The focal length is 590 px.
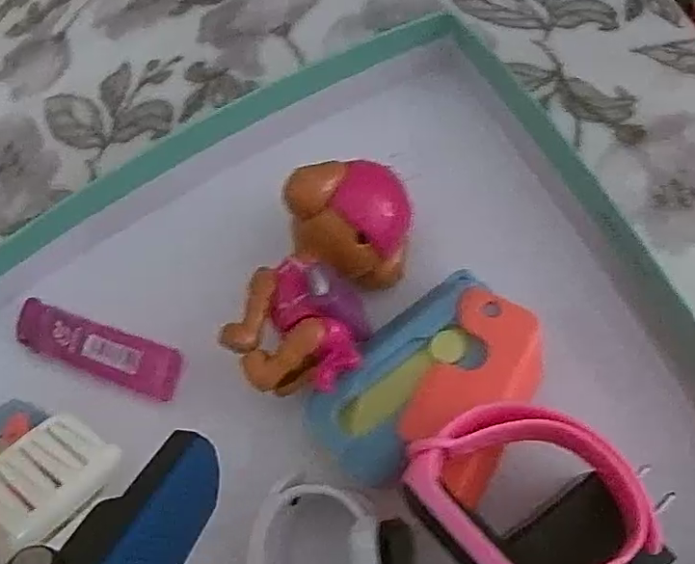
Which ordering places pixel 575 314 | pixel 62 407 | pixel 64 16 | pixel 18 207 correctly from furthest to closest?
pixel 64 16, pixel 18 207, pixel 62 407, pixel 575 314

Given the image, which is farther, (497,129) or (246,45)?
(246,45)

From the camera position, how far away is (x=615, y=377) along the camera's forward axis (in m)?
0.18

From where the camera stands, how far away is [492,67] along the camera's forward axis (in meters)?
0.21

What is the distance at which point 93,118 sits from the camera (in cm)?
27.1

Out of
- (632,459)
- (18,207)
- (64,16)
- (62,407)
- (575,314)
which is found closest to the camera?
(632,459)

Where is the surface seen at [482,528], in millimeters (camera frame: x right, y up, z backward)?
(31, -61, -134)

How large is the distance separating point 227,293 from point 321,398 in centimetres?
6.3

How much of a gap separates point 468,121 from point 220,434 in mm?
151

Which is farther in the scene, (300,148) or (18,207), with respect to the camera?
(18,207)

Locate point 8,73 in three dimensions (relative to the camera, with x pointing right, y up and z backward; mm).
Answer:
(-213, 121, -305)

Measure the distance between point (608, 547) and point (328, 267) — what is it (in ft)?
0.38

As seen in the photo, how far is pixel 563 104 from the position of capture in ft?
0.74

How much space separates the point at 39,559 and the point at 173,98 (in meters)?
0.23

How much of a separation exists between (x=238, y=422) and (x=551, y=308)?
0.378 feet

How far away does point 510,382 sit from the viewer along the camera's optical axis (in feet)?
0.55

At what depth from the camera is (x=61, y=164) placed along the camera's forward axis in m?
0.27

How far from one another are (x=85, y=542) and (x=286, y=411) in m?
0.12

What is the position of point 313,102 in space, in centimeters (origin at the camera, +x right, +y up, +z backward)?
(-1.5, 7.1, -22.9)

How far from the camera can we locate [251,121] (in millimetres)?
225

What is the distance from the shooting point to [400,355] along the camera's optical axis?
18.0 cm

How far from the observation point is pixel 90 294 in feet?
0.76

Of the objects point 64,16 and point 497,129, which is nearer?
point 497,129
